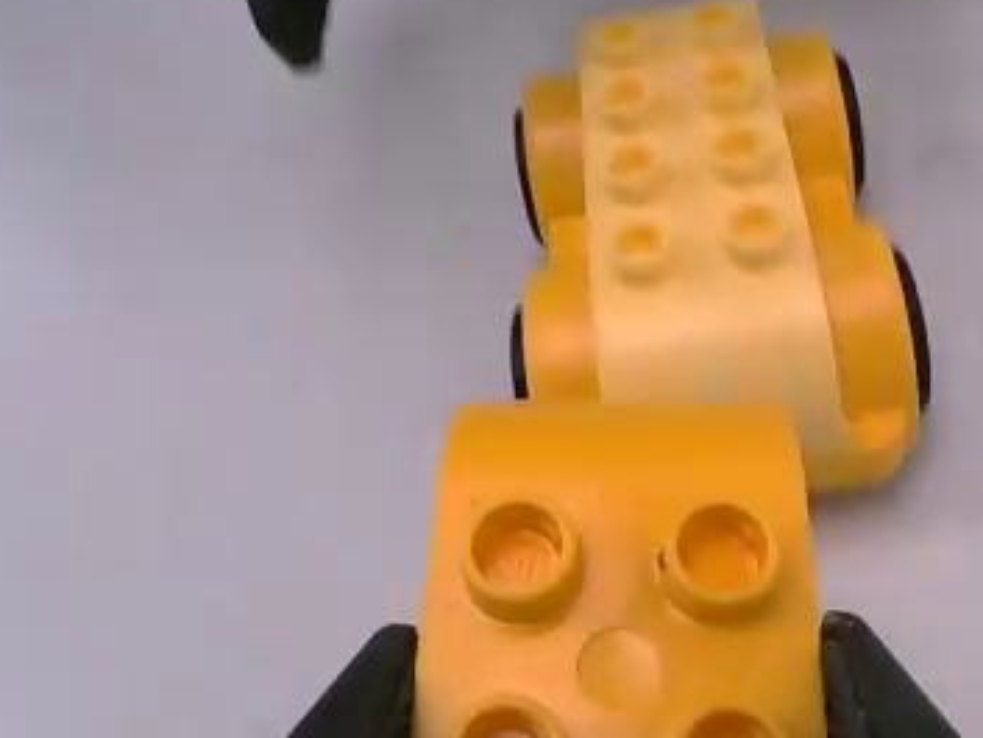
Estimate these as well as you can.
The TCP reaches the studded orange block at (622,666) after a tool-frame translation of 0 cm right, 1 cm up and 1 cm back.
